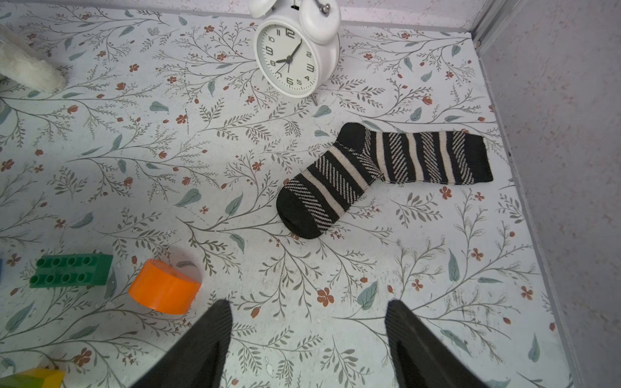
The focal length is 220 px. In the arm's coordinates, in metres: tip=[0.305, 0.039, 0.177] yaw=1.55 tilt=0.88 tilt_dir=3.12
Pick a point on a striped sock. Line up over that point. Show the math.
Striped sock: pixel (386, 171)
Spot straight below the gripper: (307, 301)
Offset right in the image ≈ 0.108 m
Offset up in the image ≈ 0.155 m
Image right, in the arm's axes = (cos(yaw), sin(yaw)) = (cos(1.55), sin(1.55)) = (0.021, 1.000)
Image up, in the arm's axes = (-sin(yaw), cos(yaw)) = (-1.000, 0.021)
Move = offset right × image right + offset up × image up = 0.108 × (0.021, 1.000) + 0.155 × (-1.000, 0.021) = (-0.153, 0.111) m
Goal = tip + move = (0.305, 0.039) + (-0.153, 0.111) = (0.152, 0.150) m
Length of the move = √((-0.153)² + 0.111²) = 0.189 m
Lined up to begin with (within 0.02 m)? 0.189 ≥ 0.02, so no
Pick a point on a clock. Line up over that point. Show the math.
Clock: pixel (292, 57)
Spot straight below the gripper: (307, 301)
Offset right in the image ≈ -0.026 m
Offset up in the image ≈ 0.279 m
Image right, in the arm's axes = (cos(yaw), sin(yaw)) = (cos(1.55), sin(1.55)) = (0.021, 1.000)
Image up, in the arm's axes = (-sin(yaw), cos(yaw)) = (-1.000, 0.021)
Move = offset right × image right + offset up × image up = -0.026 × (0.021, 1.000) + 0.279 × (-1.000, 0.021) = (-0.280, -0.020) m
Goal = tip + move = (0.305, 0.039) + (-0.280, -0.020) = (0.025, 0.019) m
Length of the move = √((-0.280)² + (-0.020)²) = 0.281 m
Lined up to begin with (within 0.02 m)? 0.281 ≥ 0.02, so no
